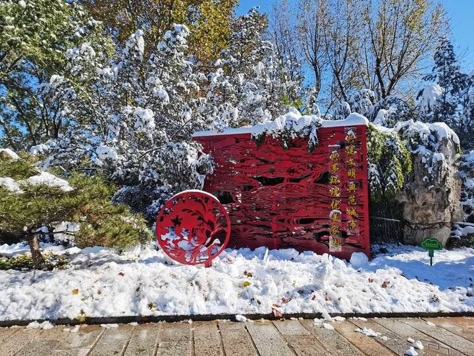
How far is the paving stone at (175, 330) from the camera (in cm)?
247.7
